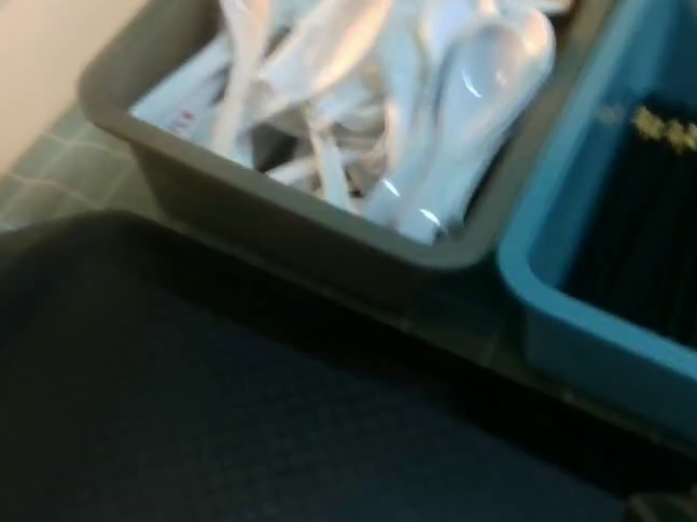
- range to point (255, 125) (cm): 53.9
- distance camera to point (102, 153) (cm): 59.2
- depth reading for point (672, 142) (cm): 63.3
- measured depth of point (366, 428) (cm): 49.1
